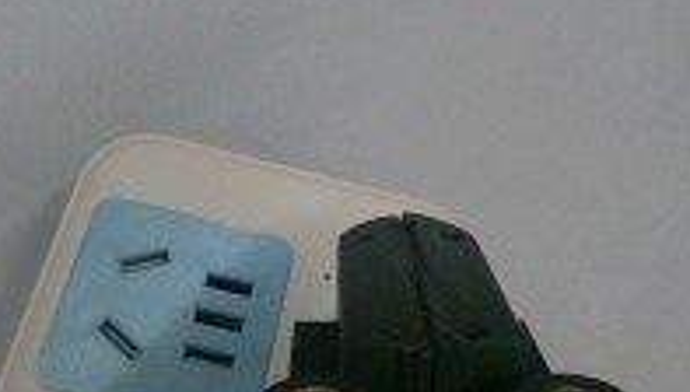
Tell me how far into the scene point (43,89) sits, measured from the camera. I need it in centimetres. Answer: 16.8cm
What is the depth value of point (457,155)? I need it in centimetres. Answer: 18.1cm
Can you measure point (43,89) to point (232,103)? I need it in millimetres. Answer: 42mm
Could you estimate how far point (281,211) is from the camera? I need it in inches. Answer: 5.2in
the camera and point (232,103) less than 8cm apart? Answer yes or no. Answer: No
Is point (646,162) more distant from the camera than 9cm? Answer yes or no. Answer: Yes
